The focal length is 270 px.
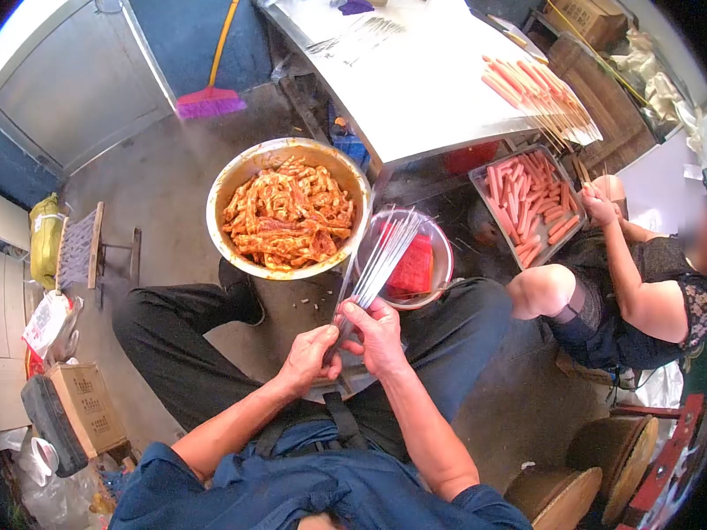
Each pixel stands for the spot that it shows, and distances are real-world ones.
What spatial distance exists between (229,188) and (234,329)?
1.439 feet

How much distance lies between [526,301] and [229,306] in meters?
0.671

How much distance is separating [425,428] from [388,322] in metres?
0.172

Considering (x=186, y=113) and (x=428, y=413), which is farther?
(x=186, y=113)

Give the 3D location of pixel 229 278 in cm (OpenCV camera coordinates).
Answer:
(-37.2, 4.1, 75.5)

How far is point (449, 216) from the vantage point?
88.8cm

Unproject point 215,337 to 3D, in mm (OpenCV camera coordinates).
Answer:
(-403, 213, 703)

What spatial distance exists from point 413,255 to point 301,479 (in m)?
0.515

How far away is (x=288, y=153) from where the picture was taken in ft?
1.814

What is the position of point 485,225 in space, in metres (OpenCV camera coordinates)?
(0.441, -0.134, 0.823)

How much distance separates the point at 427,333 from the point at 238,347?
568 mm

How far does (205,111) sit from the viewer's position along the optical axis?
865 millimetres

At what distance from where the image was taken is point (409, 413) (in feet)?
1.133

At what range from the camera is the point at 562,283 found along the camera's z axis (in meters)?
0.435

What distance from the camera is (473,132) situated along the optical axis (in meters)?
0.422

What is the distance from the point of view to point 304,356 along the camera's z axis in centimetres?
35.6

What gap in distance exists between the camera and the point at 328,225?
514 millimetres

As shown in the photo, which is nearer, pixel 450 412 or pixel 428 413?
pixel 428 413

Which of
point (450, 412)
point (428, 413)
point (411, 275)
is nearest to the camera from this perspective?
point (428, 413)

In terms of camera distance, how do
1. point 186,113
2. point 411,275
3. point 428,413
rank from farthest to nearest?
point 186,113
point 411,275
point 428,413

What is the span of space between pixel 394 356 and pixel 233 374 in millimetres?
274

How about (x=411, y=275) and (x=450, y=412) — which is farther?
(x=411, y=275)

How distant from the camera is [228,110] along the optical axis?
883 millimetres
